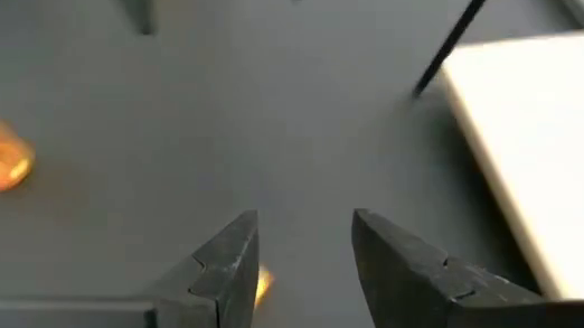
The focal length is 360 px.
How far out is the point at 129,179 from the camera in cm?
27.0

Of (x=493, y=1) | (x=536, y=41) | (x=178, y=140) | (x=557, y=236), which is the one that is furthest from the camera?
(x=493, y=1)

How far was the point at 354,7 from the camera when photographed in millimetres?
379

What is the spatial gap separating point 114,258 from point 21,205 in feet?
0.272

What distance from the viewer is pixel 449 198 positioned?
293mm

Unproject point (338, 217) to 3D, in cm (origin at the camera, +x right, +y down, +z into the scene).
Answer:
(3.4, 4.0, 27.6)

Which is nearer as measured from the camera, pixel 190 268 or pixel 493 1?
pixel 190 268

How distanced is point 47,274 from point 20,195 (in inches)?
2.61

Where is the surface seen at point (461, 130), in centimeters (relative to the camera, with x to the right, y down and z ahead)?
(14.7, -2.9, 32.4)

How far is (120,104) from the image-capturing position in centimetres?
29.8

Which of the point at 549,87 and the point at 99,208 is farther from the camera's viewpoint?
the point at 549,87

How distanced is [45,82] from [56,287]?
0.581 ft

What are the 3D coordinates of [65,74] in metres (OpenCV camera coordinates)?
(-0.200, -0.079, 0.305)

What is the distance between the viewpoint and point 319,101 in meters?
0.321

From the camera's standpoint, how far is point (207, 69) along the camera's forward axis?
12.74 inches

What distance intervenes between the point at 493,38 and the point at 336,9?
0.163 meters

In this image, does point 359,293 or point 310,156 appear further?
point 310,156

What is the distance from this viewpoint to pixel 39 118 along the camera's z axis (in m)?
0.284

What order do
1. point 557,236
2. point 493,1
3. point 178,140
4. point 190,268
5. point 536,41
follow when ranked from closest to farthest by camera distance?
point 190,268
point 557,236
point 178,140
point 536,41
point 493,1

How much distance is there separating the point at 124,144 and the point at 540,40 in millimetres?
355

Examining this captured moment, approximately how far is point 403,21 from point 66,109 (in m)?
0.330

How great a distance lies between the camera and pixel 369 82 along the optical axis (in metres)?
0.336

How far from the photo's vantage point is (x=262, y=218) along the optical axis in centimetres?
26.8
